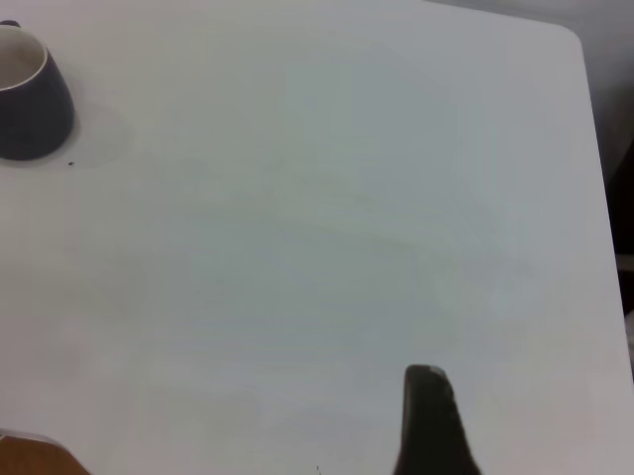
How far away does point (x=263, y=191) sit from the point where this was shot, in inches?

21.8 in

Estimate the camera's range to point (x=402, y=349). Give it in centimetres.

49.4 cm

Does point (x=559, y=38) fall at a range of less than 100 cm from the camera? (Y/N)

Y

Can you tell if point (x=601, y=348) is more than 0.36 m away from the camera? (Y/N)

Y

